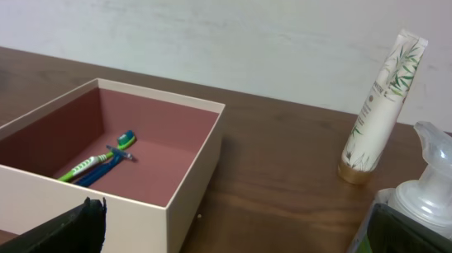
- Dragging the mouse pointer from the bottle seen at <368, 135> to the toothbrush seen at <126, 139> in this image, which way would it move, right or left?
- left
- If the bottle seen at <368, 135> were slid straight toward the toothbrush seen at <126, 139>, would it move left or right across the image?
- left
